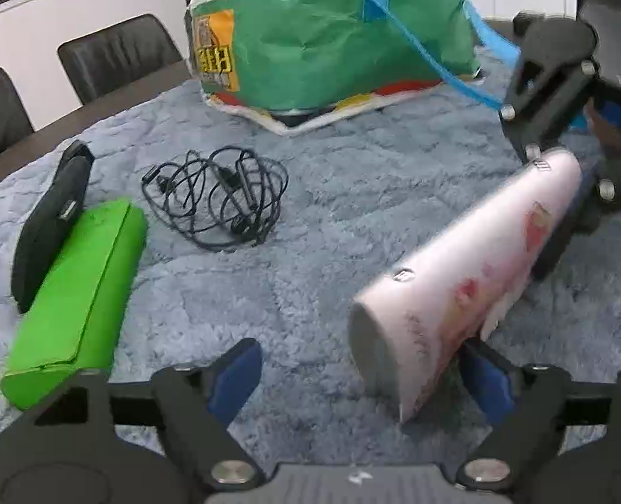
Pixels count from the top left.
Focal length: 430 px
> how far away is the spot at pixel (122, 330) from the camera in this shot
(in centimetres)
19.5 centimetres.
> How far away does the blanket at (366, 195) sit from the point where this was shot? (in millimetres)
257 millimetres.
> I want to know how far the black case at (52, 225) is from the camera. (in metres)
0.224 metres.
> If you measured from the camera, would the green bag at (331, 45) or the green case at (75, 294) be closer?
The green case.
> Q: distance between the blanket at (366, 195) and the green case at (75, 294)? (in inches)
6.8 inches.
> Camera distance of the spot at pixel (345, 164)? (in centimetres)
29.6 centimetres.
